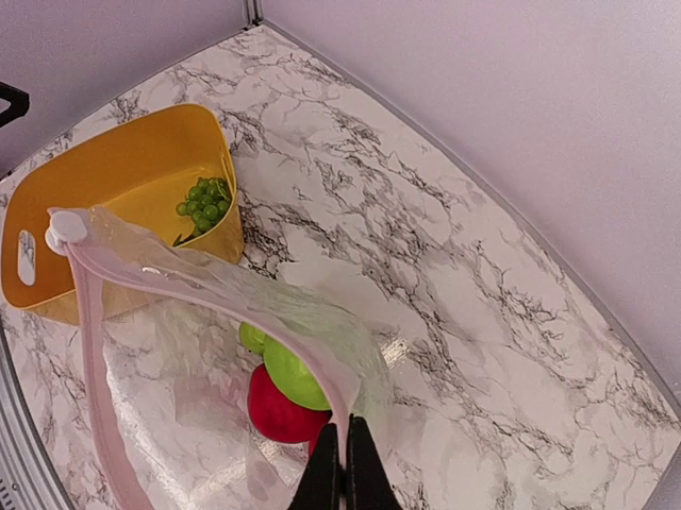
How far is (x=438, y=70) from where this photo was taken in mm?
466

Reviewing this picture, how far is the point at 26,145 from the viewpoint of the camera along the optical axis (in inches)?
21.71

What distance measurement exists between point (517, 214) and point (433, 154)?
154 mm

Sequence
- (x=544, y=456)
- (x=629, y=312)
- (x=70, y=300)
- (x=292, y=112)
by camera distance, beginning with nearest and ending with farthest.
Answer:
1. (x=70, y=300)
2. (x=544, y=456)
3. (x=629, y=312)
4. (x=292, y=112)

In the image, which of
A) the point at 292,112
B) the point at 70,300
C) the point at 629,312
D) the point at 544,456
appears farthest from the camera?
the point at 292,112

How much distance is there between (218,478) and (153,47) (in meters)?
0.778

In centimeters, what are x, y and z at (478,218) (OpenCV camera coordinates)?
(20.2, -4.6, 47.7)

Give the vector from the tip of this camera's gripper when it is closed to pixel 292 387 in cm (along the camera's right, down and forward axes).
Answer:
(-2.8, 3.9, 14.1)

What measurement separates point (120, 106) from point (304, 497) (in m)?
0.731

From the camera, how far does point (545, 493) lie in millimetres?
317

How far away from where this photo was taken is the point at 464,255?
1.483 ft

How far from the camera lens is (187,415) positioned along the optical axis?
0.358 metres

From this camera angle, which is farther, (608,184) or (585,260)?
(585,260)

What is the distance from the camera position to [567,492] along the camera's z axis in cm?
31.5

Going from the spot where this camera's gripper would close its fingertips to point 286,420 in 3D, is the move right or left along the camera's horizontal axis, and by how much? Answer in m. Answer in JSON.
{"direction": "left", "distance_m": 0.037}

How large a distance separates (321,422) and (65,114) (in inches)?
29.42

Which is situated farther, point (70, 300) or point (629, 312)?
point (629, 312)

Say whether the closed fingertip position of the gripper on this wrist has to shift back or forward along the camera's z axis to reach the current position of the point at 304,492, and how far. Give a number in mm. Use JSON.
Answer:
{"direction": "back", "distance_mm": 31}

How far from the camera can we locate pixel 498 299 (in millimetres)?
426

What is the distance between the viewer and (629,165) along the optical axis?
30.5cm

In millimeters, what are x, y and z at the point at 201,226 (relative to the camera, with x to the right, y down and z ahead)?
(-159, -31, 429)

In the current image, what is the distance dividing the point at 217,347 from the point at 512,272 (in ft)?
1.244

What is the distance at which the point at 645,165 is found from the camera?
0.287 meters

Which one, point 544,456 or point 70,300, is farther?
point 544,456

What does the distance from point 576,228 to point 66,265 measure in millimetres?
707

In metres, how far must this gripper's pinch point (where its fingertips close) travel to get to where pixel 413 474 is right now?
0.319

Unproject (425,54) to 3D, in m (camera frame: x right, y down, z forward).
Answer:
(0.135, -0.286, 0.468)
